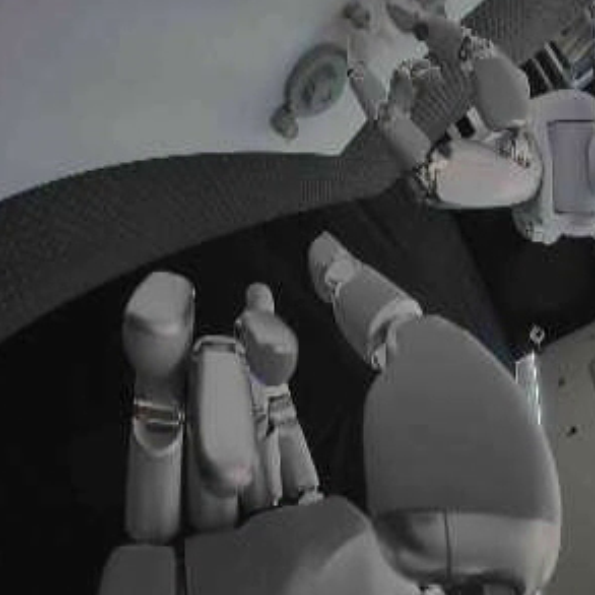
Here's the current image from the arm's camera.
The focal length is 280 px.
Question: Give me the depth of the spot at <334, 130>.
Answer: 31.9 centimeters

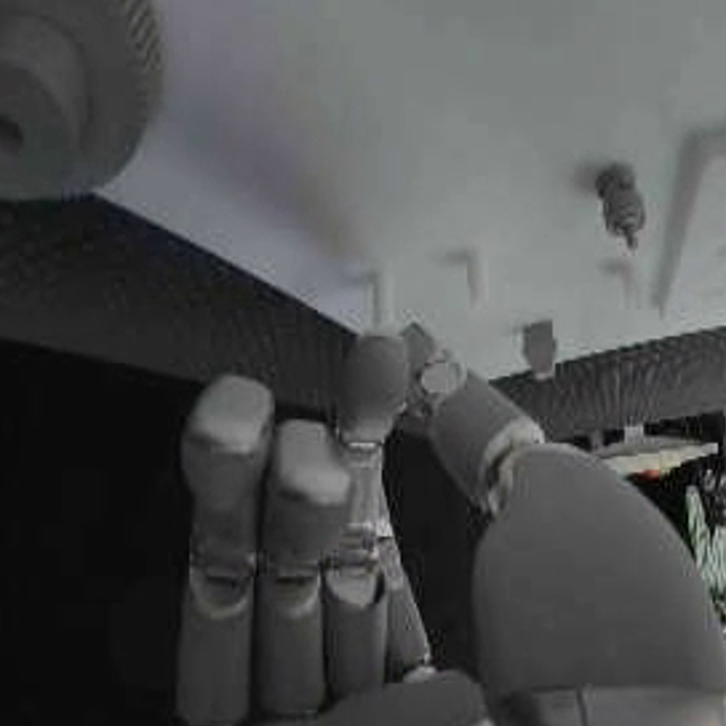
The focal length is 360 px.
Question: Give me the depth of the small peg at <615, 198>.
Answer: 9.2 centimeters

